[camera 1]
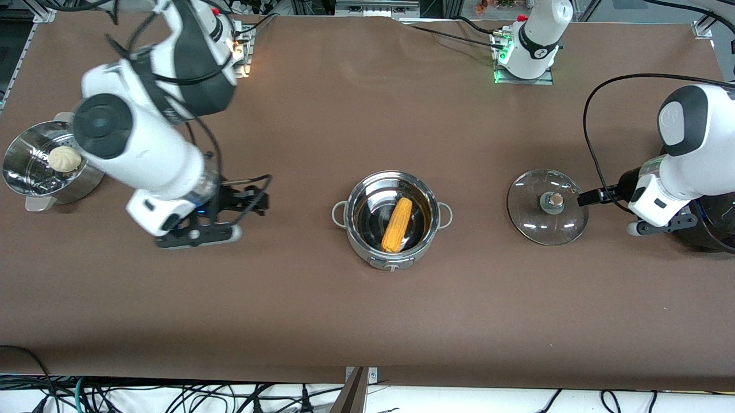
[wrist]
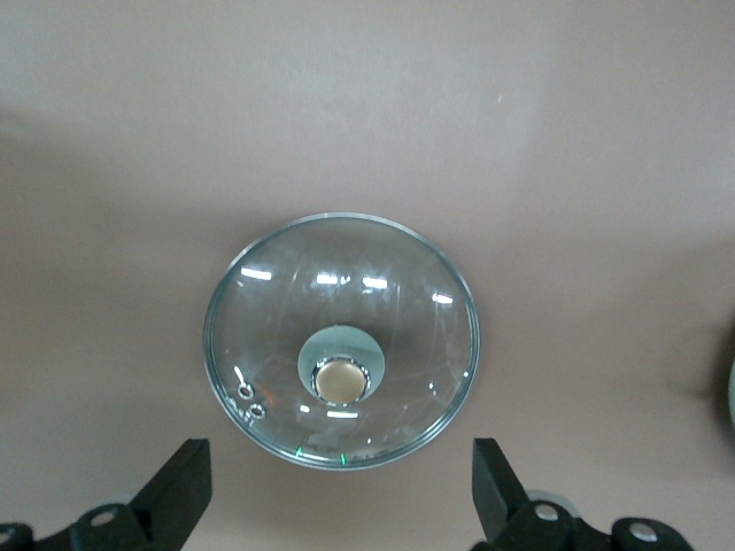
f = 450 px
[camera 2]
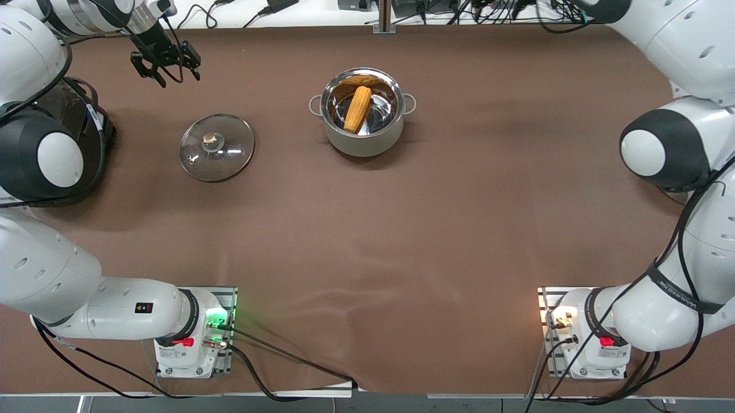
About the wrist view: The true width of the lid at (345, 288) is 24 cm.
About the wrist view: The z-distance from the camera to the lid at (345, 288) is 38 cm.
